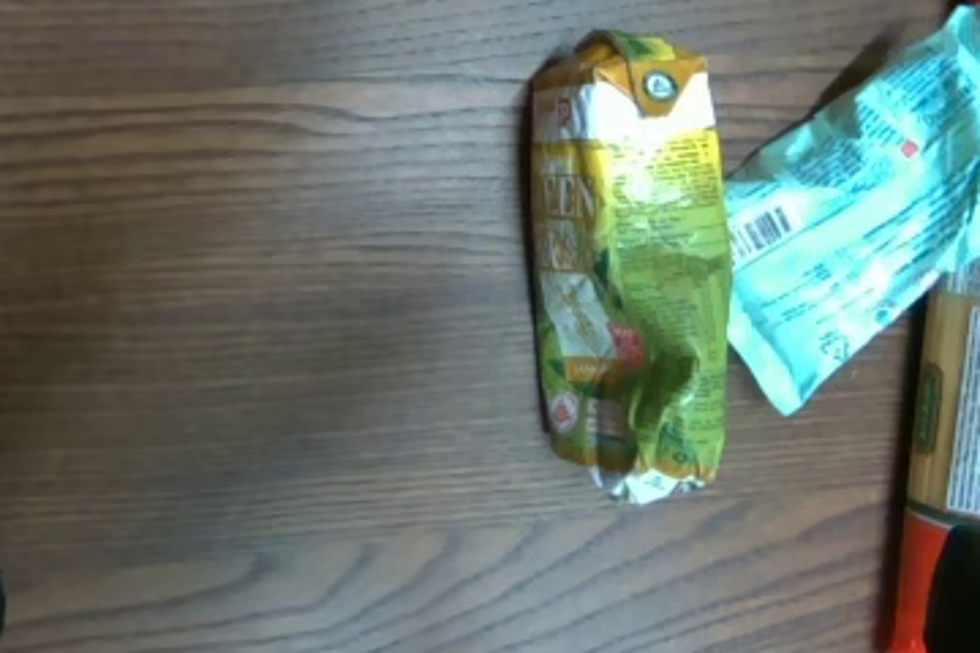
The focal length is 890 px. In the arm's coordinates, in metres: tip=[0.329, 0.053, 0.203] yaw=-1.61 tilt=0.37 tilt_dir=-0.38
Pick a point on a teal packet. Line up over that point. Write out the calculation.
Teal packet: at (902, 186)
Spot straight below the gripper: (370, 290)
Offset right in the image ≈ 0.174 m
Offset up in the image ≈ 0.038 m
Image right, in the arm's axes = (cos(yaw), sin(yaw)) = (cos(-1.61), sin(-1.61)) = (-0.039, -0.999)
Image up, in the arm's axes = (-sin(yaw), cos(yaw)) = (0.999, -0.039)
Move = offset right × image right + offset up × image up = 0.174 × (-0.039, -0.999) + 0.038 × (0.999, -0.039) = (0.031, -0.175) m
Goal = tip + move = (0.329, 0.053) + (0.031, -0.175) = (0.360, -0.122) m
Length of the move = √(0.031² + (-0.175)²) = 0.178 m
Lined up before moving (within 0.02 m)? 0.178 ≥ 0.02, so no
